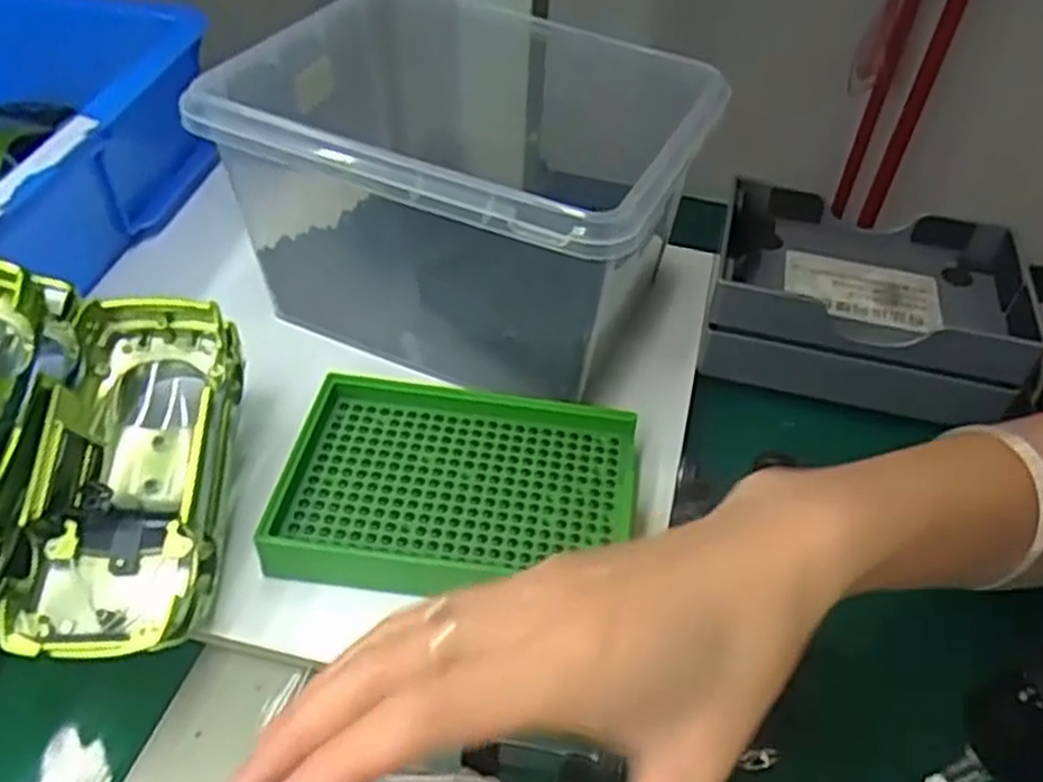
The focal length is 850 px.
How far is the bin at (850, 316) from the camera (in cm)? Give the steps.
Endpoints: (711, 283), (1042, 347)
True size ~ 17.9 cm
Apparent size = sqrt((1042 - 711)**2 + (347 - 283)**2) = 337 px
Depth = focal length * true size / apparent size = 850 * 17.9 / 337 = 45.1 cm
